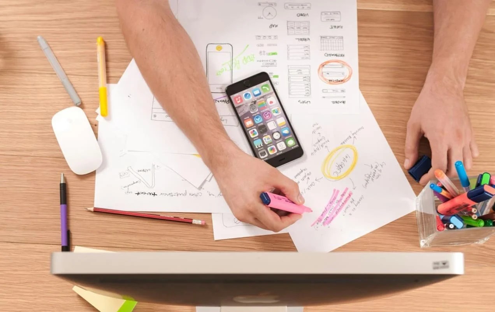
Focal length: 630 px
(1) The monitor stand at pixel (249,309) is bigger or the red pencil at pixel (149,215) is bigger?
A) the red pencil
B) the monitor stand
Solution: A) the red pencil
(2) Depth to the red pencil at pixel (149,215), please.
A) 2204 millimeters
B) 1034 millimeters
Solution: B) 1034 millimeters
(3) Is the width of the smartphone at pixel (264,120) above 40 millimeters?
A) Yes
B) No
Solution: A) Yes
(4) Quick question, how long is the yellow pen at pixel (102,76)?
A) 485 millimeters
B) 209 millimeters
C) 318 millimeters
D) 137 millimeters
Solution: D) 137 millimeters
(5) How long does the smartphone at pixel (264,120) measure from end to end?
A) 159 millimeters
B) 79 millimeters
C) 39 millimeters
Solution: A) 159 millimeters
